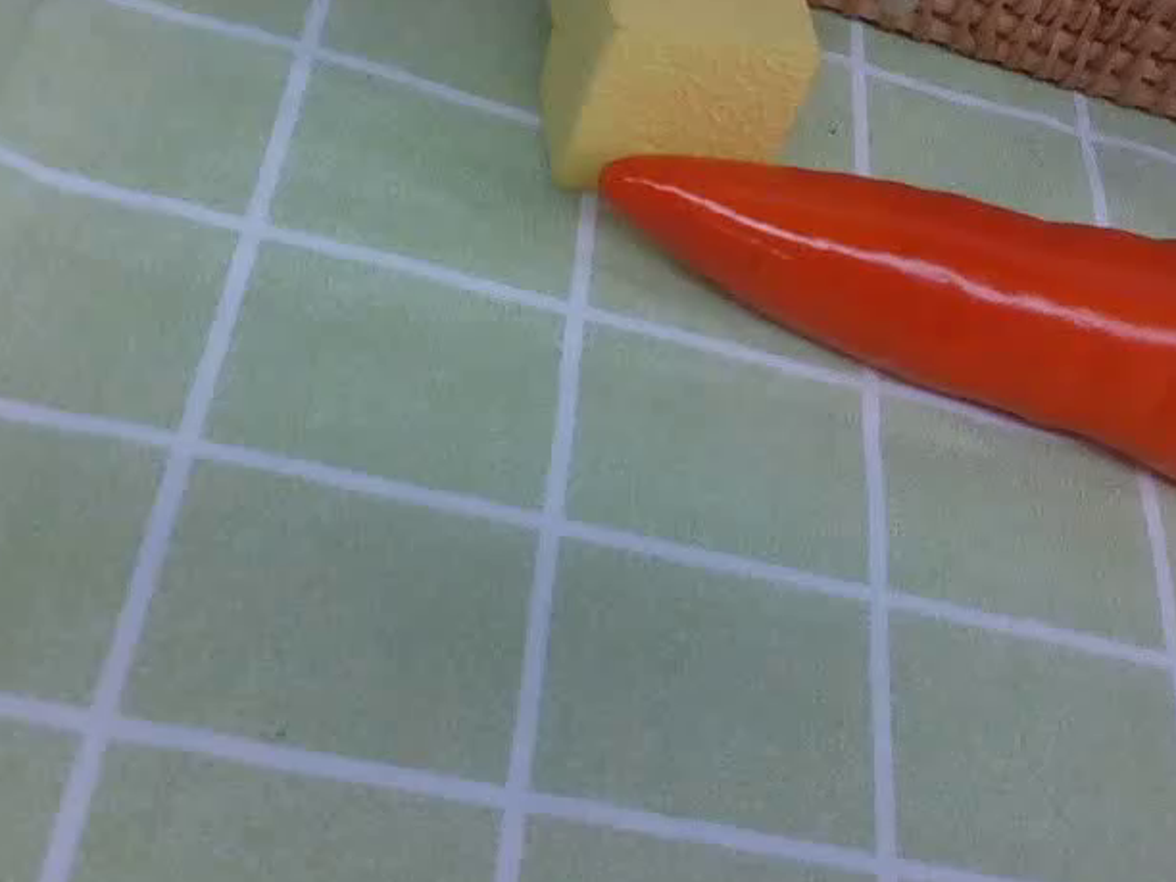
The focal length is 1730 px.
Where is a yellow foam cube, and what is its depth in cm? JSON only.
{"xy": [681, 18], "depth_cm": 25.6}
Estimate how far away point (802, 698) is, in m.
0.227
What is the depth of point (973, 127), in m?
0.320
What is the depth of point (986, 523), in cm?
26.0
